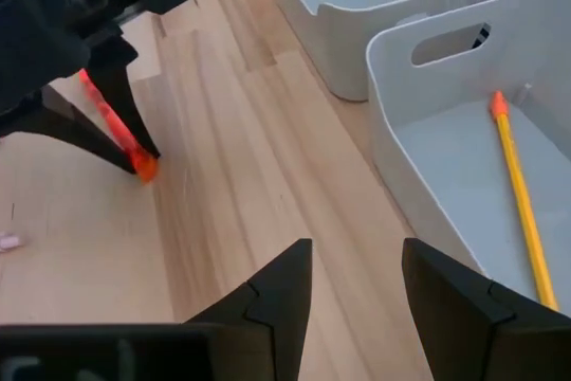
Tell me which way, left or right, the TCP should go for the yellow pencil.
right
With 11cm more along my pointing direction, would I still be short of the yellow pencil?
yes
